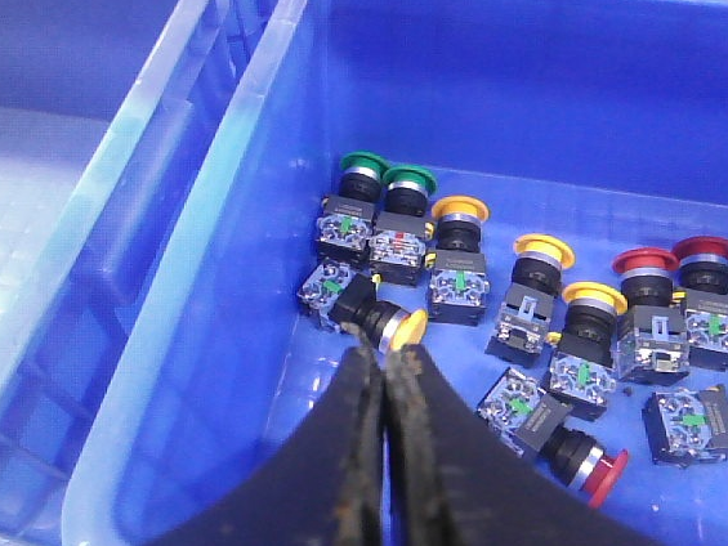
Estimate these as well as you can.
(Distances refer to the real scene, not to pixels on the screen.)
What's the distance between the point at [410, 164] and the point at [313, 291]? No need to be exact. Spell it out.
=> five inches
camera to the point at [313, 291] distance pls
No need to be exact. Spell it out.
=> fifteen inches
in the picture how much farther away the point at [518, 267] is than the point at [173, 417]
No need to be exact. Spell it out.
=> six inches
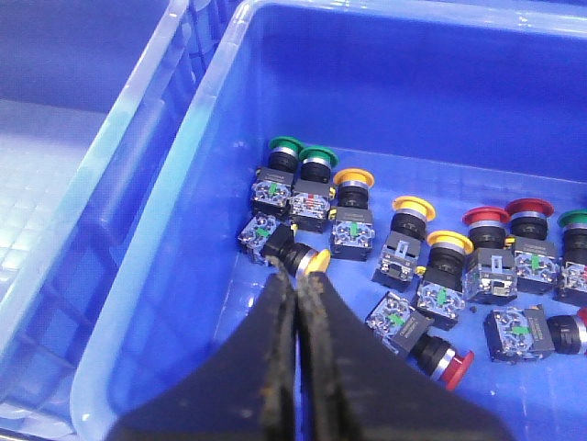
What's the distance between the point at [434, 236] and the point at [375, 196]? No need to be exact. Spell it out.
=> three inches
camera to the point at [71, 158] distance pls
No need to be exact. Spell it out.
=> eighteen inches
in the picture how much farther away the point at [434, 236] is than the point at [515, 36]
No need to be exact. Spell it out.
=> two inches
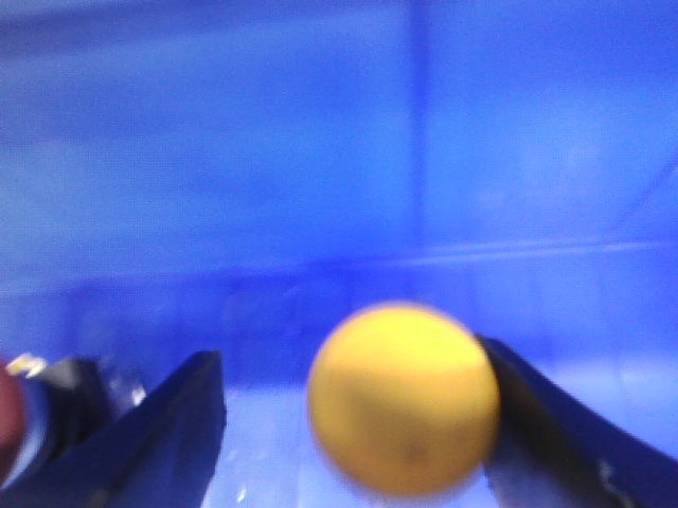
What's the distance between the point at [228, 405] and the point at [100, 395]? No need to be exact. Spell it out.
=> two inches
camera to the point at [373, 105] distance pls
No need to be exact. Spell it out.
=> four inches
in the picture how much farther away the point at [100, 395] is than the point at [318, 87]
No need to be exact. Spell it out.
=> two inches
